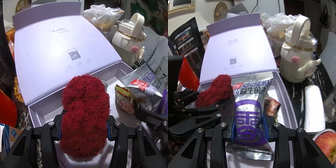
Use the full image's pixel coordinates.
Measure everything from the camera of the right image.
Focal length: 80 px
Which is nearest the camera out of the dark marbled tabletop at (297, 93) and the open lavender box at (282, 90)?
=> That's the open lavender box.
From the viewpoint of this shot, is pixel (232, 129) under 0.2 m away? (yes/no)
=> Yes
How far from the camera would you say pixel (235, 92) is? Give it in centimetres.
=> Close to 10.0 cm.
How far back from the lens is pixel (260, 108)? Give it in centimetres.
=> I'd estimate 8.7 cm.
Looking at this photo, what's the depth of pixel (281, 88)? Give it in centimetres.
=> Around 16.7 cm.
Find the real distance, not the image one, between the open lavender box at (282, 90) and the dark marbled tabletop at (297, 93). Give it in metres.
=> About 0.079 m, straight-line.
